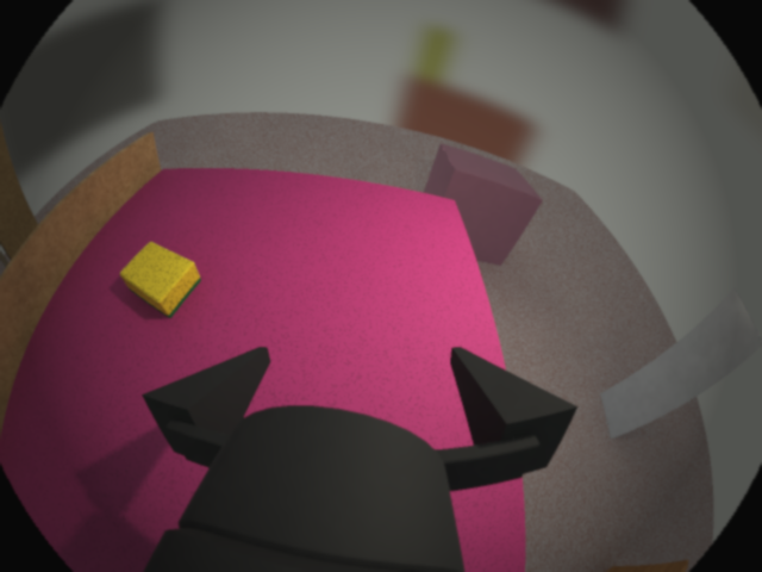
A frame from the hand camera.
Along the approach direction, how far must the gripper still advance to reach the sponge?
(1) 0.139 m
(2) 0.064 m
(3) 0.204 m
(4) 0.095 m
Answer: (4)
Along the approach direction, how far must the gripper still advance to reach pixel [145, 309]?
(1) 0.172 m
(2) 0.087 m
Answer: (2)
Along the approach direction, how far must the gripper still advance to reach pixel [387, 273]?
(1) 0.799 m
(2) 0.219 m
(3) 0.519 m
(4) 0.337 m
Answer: (2)
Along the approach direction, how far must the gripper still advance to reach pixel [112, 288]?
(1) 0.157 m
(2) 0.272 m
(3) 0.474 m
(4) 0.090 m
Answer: (4)
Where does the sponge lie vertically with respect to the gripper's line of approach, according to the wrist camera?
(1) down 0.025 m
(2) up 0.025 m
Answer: (2)
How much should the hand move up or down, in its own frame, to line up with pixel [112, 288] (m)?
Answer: Up 0.012 m
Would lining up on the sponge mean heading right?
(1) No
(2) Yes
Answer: (1)
